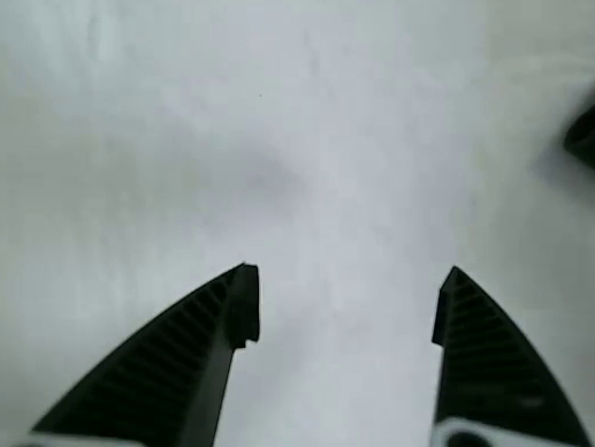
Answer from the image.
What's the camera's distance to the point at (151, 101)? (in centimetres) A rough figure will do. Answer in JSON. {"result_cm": 16}
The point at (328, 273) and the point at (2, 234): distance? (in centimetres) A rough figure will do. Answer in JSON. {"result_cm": 11}
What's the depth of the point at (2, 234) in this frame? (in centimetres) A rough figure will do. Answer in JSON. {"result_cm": 18}
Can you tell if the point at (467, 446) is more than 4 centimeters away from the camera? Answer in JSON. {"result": true}
